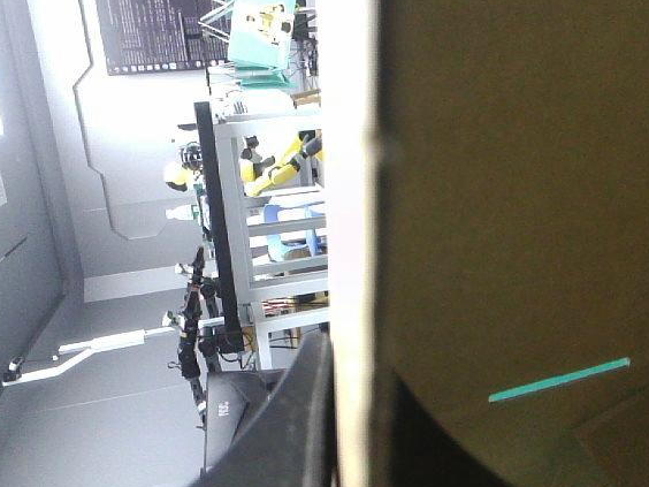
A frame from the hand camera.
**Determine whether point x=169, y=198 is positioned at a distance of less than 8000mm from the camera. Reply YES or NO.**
YES.

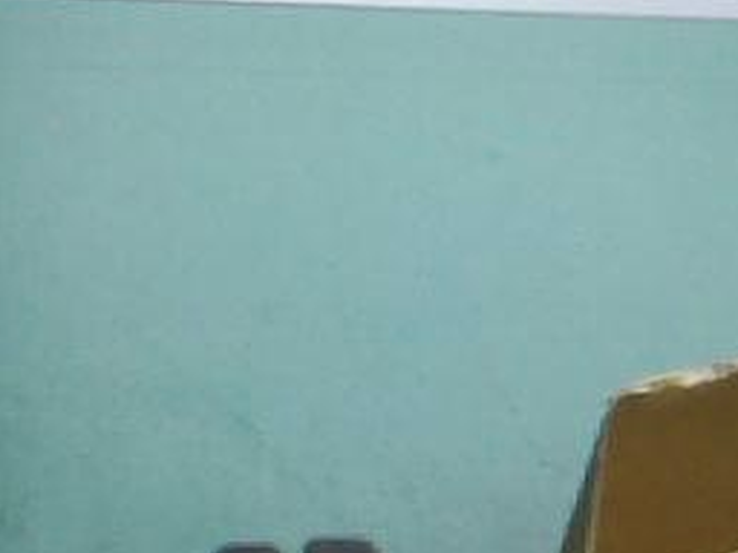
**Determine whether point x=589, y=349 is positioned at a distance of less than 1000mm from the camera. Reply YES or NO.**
YES.

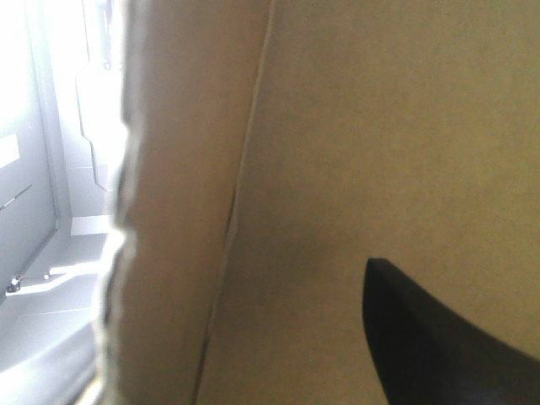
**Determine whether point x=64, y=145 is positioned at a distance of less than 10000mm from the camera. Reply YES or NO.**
YES.

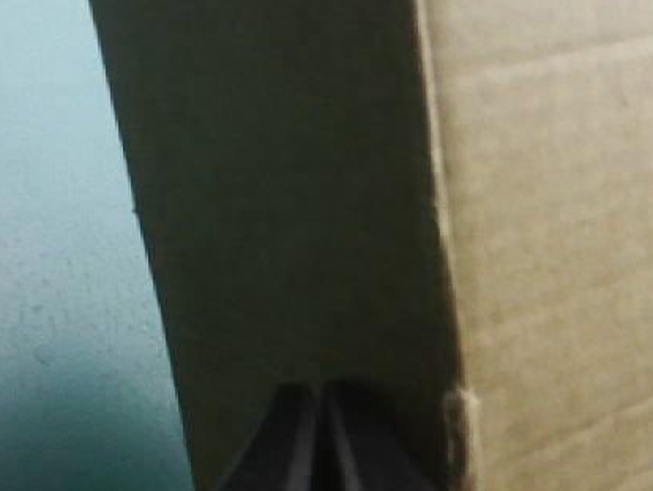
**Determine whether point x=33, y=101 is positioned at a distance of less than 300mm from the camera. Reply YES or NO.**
NO.

